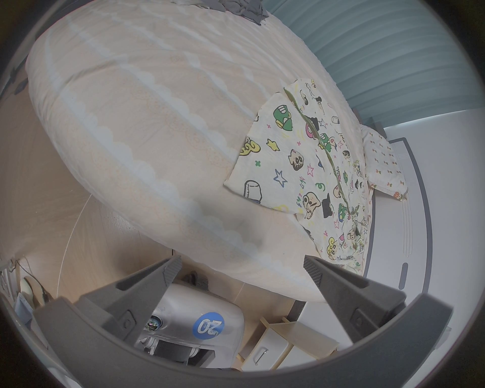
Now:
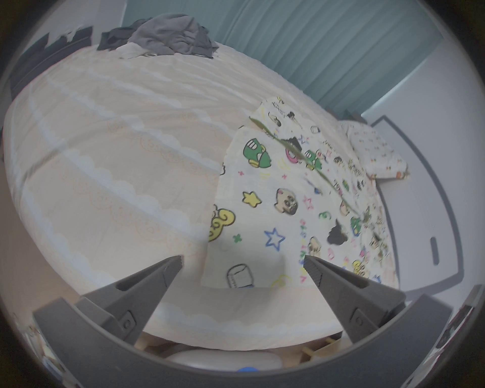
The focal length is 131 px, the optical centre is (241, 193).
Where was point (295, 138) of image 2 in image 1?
[316, 119]
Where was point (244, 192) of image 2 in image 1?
[268, 139]
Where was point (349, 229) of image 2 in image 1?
[336, 211]
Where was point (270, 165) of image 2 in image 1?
[291, 130]
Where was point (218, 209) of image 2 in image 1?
[250, 139]
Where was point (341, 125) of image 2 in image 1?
[361, 129]
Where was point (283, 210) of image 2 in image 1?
[292, 163]
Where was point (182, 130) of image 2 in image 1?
[230, 79]
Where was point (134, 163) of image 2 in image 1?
[190, 89]
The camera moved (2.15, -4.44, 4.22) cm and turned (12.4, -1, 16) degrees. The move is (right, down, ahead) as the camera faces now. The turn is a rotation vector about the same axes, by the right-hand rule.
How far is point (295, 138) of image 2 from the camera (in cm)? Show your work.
In image 1: (316, 119)
Lens distortion: too large to triangulate
Estimated depth ≈ 25.9 cm
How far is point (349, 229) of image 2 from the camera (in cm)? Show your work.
In image 1: (336, 211)
Lens distortion: too large to triangulate
Estimated depth ≈ 22.8 cm
